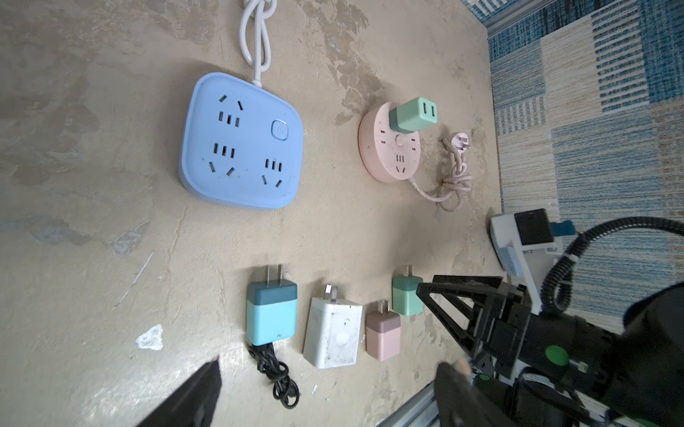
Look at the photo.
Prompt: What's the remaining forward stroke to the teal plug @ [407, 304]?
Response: 17.3 centimeters

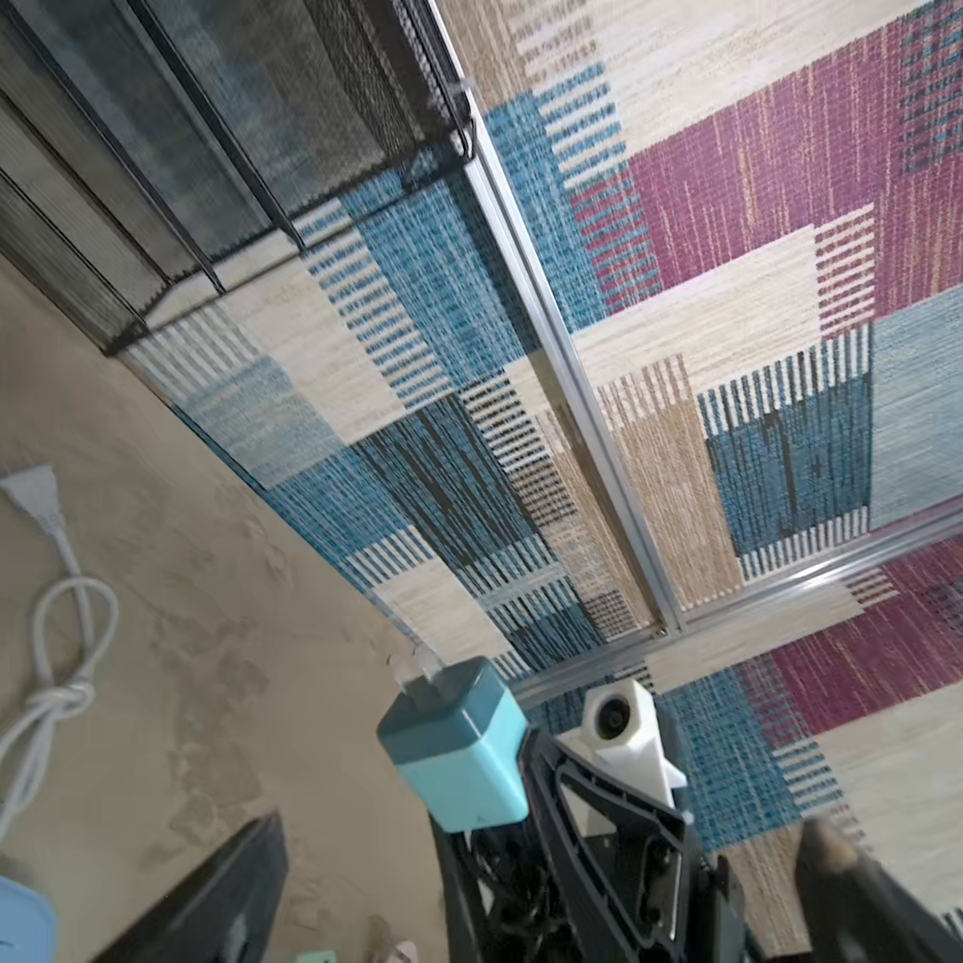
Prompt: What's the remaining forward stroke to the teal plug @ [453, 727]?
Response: 3.6 centimeters

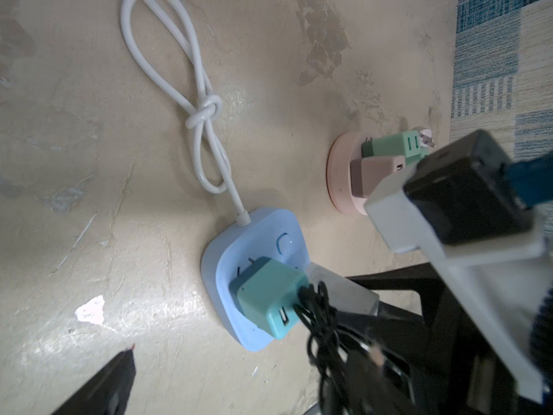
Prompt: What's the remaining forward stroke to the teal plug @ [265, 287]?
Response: 5.8 centimeters

